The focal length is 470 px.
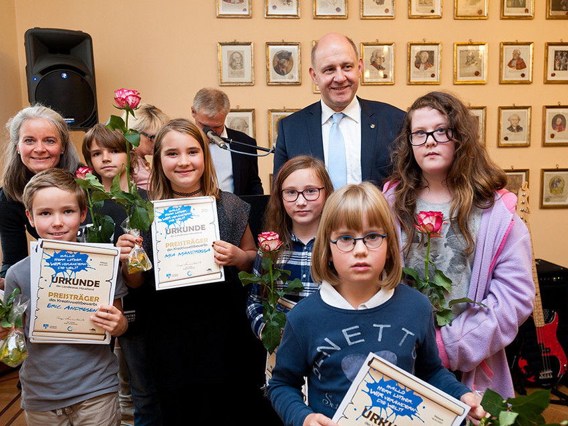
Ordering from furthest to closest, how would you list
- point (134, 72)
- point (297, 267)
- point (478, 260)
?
point (134, 72)
point (297, 267)
point (478, 260)

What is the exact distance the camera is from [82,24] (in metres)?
4.25

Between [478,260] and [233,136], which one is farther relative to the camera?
[233,136]

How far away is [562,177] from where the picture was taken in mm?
4696

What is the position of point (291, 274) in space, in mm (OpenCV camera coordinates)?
(27, 228, 1728)

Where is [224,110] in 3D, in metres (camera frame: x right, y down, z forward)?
(-0.44, -0.76, 3.45)

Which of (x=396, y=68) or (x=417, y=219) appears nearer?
(x=417, y=219)

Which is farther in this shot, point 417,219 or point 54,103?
point 54,103

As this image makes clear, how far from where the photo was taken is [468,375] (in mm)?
1507

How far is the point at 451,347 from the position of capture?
1.42 meters

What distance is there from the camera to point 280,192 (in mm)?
1854

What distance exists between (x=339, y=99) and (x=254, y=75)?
2.44m

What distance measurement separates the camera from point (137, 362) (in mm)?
2293

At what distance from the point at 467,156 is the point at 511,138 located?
11.8 feet

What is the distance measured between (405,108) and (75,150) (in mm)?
3257

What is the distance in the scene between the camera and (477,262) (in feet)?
4.81

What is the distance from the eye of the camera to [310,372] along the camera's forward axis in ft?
4.16

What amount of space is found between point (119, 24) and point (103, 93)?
64 cm

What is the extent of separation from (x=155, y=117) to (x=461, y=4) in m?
3.32

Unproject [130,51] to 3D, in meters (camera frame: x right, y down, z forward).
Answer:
(-1.42, -1.49, 4.31)

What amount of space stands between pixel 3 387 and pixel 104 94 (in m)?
2.57

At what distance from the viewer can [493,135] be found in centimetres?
465

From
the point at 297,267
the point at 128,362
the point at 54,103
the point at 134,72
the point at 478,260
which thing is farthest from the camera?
the point at 134,72
